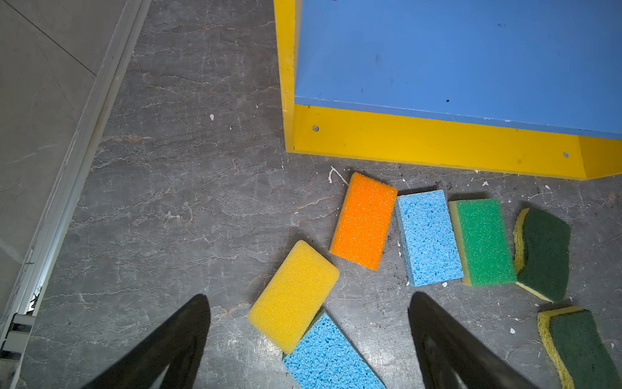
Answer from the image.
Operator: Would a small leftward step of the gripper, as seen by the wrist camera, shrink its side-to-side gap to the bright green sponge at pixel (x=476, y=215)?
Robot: No.
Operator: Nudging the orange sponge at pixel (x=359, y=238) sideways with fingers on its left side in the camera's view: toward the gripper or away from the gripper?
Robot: Away from the gripper.
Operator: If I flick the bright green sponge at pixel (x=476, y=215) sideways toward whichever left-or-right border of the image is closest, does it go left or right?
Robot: Right.
